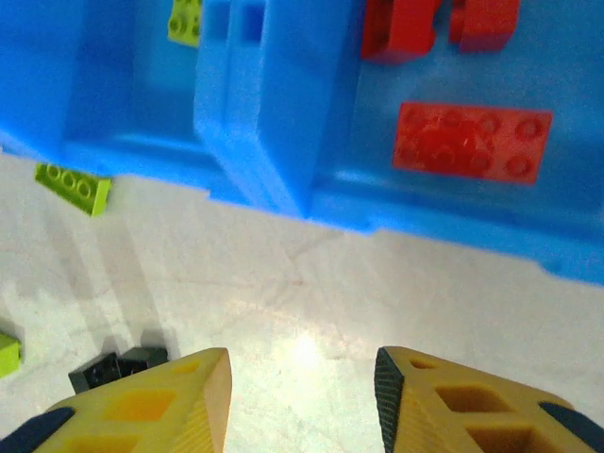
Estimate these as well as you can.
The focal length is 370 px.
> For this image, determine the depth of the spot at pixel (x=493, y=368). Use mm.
206
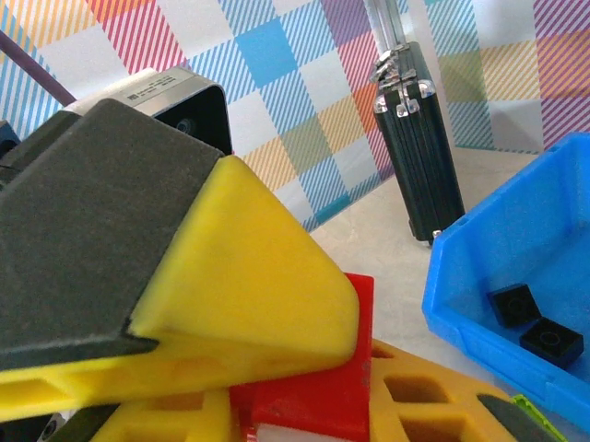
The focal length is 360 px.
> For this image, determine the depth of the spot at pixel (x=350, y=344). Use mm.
62
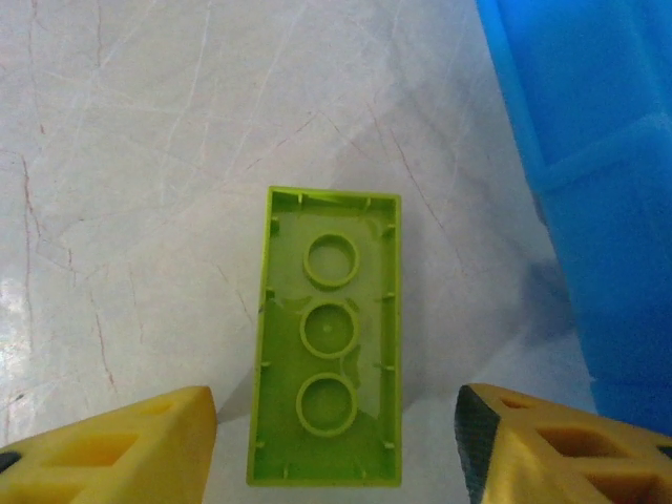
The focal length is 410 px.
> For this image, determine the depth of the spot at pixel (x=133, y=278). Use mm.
101
